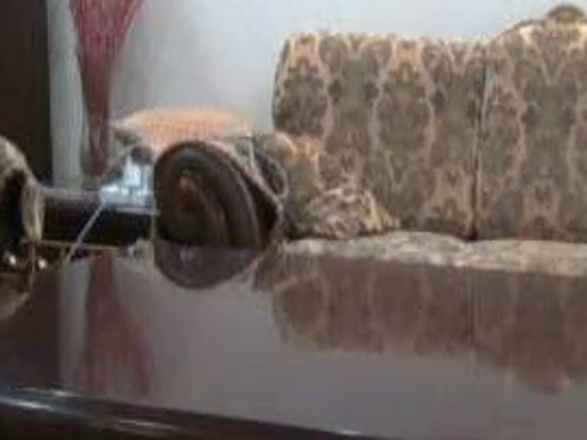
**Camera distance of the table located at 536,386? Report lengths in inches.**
28.4 inches

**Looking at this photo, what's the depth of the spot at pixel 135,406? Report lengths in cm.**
68.3 centimetres

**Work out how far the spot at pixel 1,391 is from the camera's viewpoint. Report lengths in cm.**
73.3 centimetres

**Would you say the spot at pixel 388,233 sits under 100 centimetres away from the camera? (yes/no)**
no

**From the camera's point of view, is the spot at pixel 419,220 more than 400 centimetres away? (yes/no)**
no

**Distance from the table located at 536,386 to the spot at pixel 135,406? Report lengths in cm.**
41.0 centimetres

